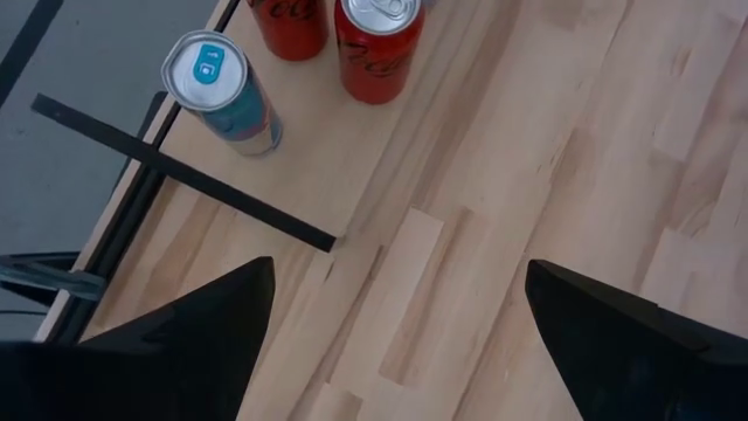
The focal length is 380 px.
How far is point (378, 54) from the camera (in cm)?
27.0
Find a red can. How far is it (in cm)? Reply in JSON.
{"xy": [378, 23], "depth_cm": 25.2}
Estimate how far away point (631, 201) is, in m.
0.428
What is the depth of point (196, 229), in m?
0.401
